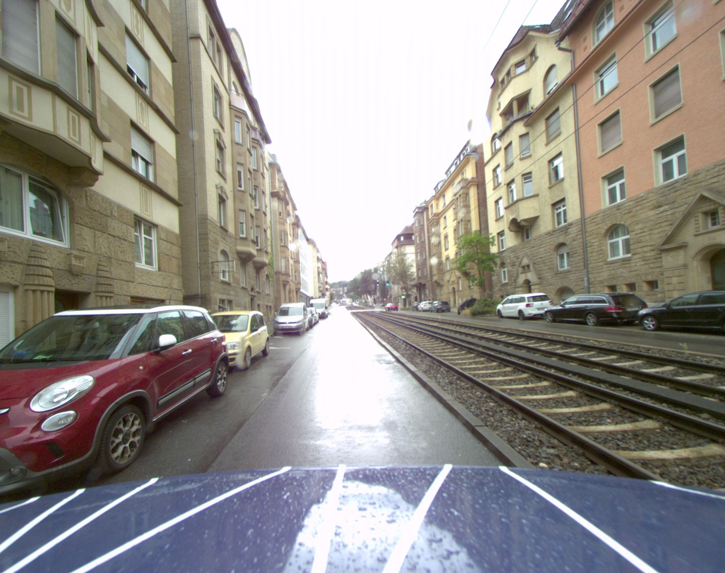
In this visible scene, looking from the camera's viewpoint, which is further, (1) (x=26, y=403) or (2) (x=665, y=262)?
(2) (x=665, y=262)

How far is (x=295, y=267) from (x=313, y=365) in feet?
131

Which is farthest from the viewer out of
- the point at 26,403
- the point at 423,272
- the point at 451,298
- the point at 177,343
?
the point at 423,272

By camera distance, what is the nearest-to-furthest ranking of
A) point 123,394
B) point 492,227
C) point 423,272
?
point 123,394 → point 492,227 → point 423,272

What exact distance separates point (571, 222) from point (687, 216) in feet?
25.6

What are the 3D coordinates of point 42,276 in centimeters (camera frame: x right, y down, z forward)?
(-719, -22, 659)

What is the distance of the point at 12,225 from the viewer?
6.70 m

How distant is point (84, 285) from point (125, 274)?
5.58 ft

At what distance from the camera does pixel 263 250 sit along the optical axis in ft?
81.5

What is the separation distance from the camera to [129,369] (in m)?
3.11

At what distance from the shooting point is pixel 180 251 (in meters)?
15.8

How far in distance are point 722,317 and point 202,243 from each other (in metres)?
20.4

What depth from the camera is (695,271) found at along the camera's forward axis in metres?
15.4

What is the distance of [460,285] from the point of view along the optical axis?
145ft

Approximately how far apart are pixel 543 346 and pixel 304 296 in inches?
1925

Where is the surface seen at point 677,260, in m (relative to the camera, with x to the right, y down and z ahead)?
(14.81, -1.18, 15.96)

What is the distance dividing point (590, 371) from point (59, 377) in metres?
9.09

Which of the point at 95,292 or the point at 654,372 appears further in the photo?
the point at 95,292

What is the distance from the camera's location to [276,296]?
3120 cm

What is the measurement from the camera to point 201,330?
5182 mm

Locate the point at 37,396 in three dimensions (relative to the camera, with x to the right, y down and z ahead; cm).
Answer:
(-281, 95, 246)

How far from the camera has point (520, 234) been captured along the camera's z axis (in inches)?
1153

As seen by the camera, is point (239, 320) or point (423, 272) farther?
point (423, 272)
